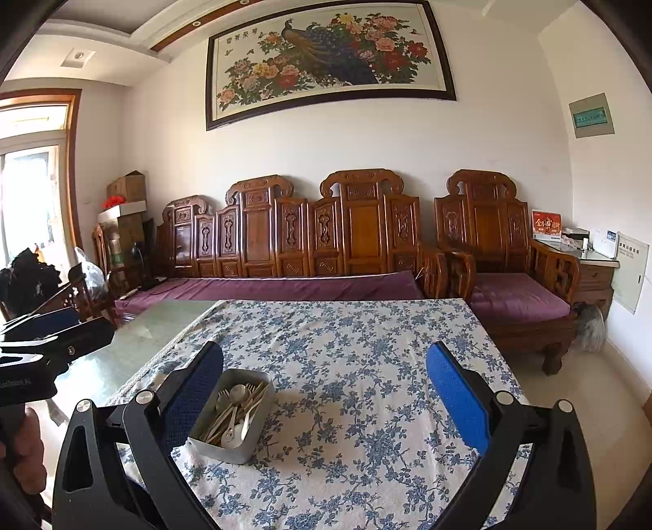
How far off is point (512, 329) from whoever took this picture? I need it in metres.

Relative to the camera, point (512, 329) sits at a depth of 0.84 meters.

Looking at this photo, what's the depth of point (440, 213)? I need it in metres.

The camera sees point (440, 213) at a depth of 1.40 meters.

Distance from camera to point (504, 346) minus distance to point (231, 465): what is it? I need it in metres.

From the viewpoint, point (504, 346) is farther than point (231, 465) by approximately 0.54 meters.

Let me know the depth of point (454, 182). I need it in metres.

From the viewpoint of this photo, point (454, 182) is 1.34 meters away.

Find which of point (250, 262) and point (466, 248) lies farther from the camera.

Depth comparison of point (250, 262) and point (466, 248): the farther is point (250, 262).

